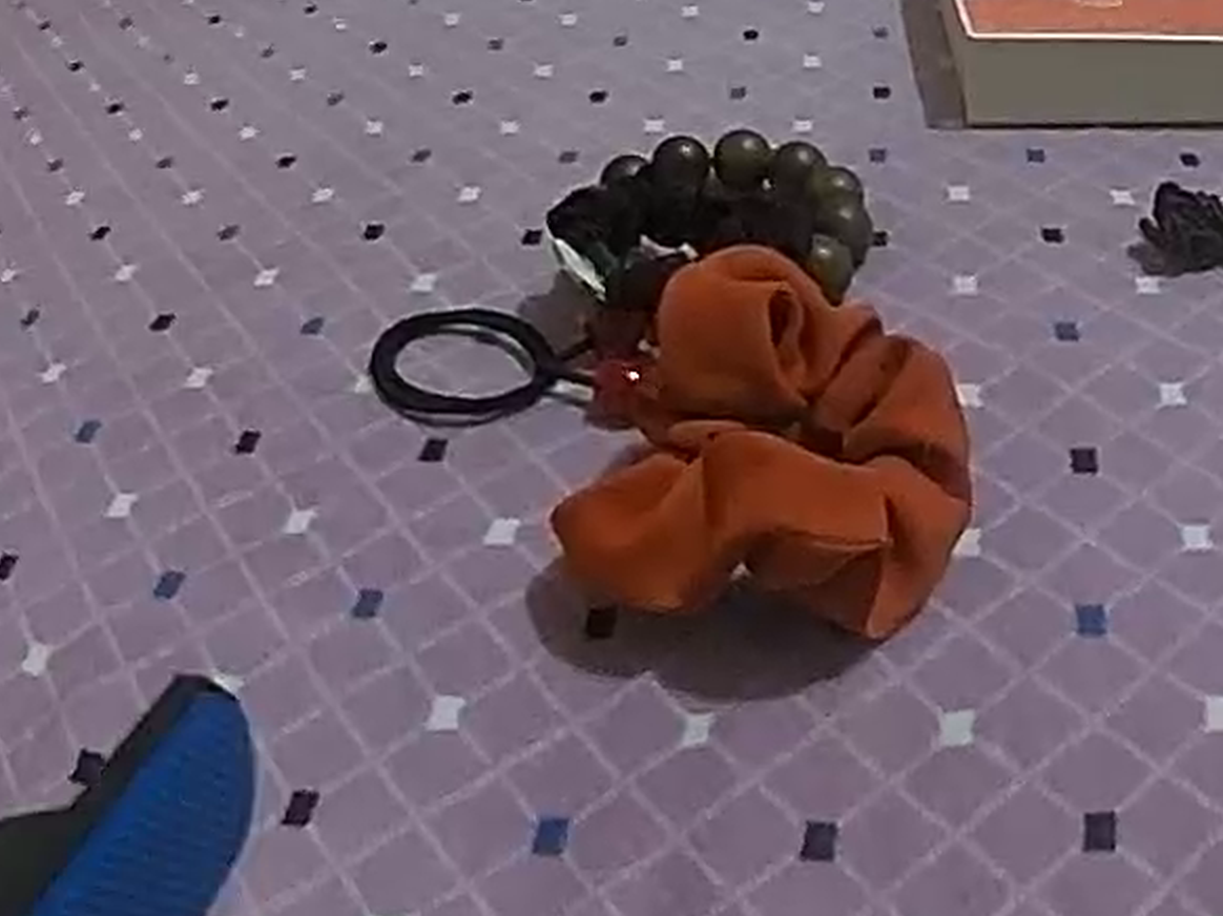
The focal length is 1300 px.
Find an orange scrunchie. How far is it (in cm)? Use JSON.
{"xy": [801, 459], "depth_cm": 25.0}
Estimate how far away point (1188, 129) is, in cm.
44.8
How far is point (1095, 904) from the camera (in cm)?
21.4
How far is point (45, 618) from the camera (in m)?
0.27
